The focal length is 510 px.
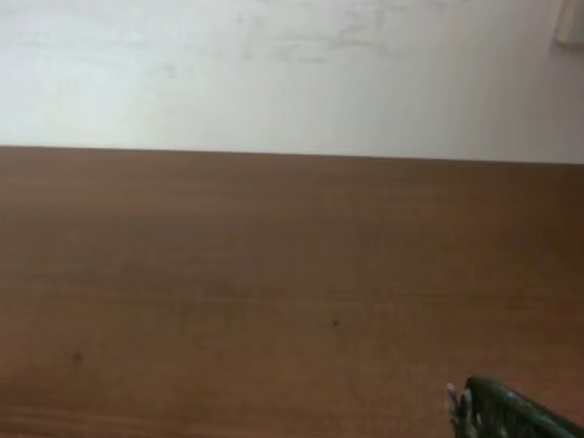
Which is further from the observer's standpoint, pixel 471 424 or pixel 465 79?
pixel 465 79

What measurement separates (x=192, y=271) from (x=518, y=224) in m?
0.318

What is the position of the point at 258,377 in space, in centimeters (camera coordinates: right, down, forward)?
(-2.1, 9.8, 32.0)

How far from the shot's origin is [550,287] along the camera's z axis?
0.436 m

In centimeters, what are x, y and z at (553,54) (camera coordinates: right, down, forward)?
(28.1, -18.0, 59.7)

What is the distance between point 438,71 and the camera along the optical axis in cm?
59.5

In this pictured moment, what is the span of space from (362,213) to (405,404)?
0.230 meters

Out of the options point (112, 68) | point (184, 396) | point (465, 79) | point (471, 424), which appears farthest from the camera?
point (465, 79)

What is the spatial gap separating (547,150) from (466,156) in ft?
0.304

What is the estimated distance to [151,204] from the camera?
49.5cm

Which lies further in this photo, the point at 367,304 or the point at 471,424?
the point at 367,304

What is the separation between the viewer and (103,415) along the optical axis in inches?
11.07

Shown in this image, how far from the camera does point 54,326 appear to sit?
1.103ft

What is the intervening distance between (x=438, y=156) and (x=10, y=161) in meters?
0.509

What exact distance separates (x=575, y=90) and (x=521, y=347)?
377 mm

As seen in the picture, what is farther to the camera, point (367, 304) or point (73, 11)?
point (73, 11)

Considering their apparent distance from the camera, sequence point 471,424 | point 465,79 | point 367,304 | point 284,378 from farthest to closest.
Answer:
point 465,79, point 367,304, point 284,378, point 471,424

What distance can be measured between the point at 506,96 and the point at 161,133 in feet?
1.312

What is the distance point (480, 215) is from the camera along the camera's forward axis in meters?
0.532

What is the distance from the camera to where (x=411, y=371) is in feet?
1.115

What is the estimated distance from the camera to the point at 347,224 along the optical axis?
494mm

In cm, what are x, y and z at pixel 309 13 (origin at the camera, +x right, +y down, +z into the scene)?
(1.7, -22.0, 55.1)

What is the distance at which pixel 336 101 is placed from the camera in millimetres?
603
